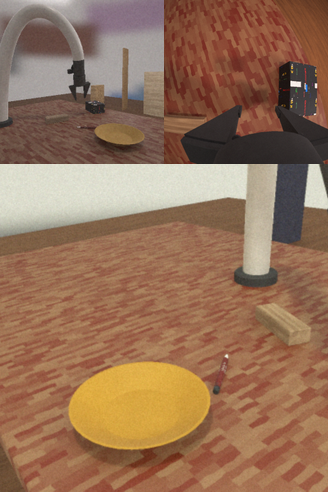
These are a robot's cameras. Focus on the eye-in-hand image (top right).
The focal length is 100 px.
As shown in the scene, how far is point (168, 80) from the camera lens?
200 mm

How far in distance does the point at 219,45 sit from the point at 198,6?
0.16m

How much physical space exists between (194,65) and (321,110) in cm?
35.4

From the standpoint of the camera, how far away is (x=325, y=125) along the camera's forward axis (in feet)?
0.79

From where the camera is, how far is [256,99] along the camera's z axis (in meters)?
0.22

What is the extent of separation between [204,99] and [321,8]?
232.9 cm

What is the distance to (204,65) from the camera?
21.6 cm

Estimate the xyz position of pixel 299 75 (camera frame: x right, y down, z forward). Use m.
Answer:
(0.105, -0.013, 0.187)

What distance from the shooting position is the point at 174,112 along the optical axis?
0.636 ft

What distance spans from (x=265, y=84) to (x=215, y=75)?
0.11m

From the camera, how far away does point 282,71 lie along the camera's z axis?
21.7cm

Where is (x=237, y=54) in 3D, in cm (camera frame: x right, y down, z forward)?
(-2.0, -6.0, 22.8)

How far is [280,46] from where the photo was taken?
24.5 cm

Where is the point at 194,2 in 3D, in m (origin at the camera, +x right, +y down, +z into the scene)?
(-0.163, -0.244, 0.231)

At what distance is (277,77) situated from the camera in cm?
23.4

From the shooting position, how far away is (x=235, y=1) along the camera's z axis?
24.6cm

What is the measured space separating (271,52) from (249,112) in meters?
0.15
